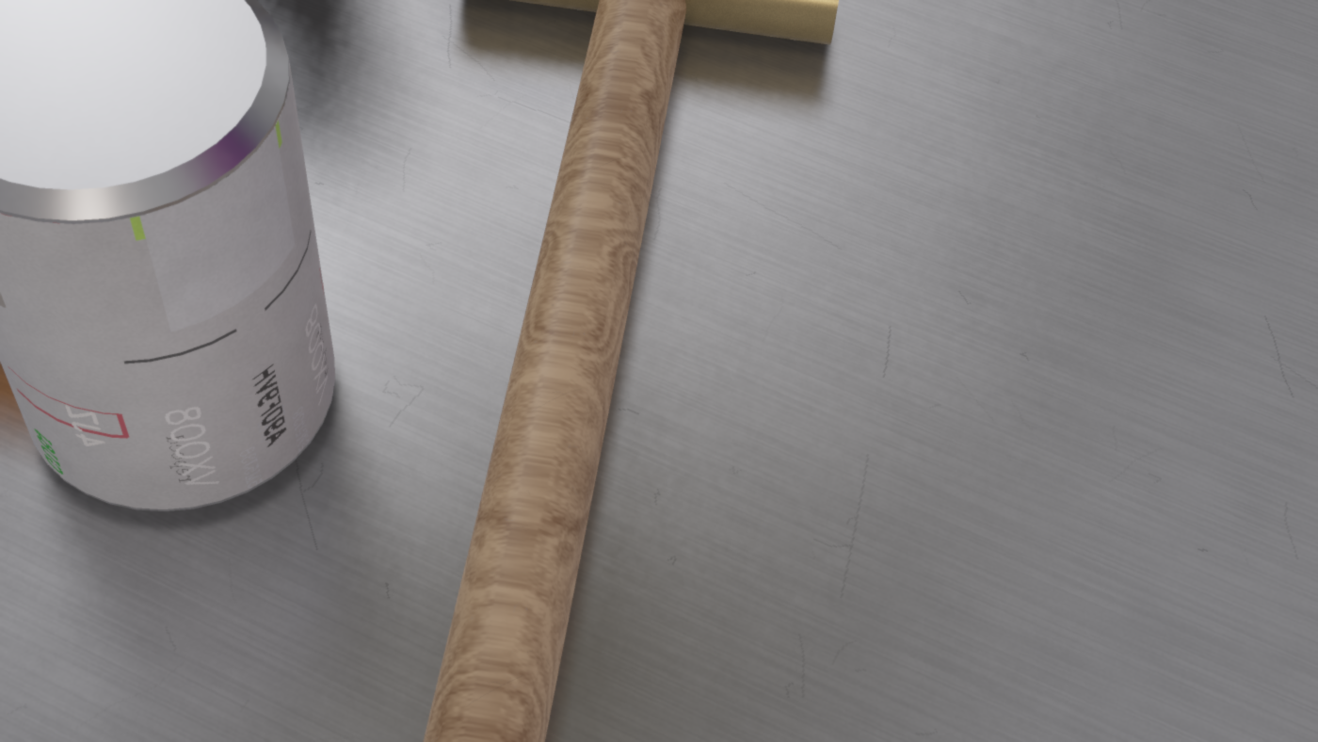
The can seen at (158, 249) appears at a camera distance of 13 in.
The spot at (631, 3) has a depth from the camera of 19 in.
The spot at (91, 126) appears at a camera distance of 13 in.
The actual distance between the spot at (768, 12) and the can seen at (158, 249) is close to 9 in.
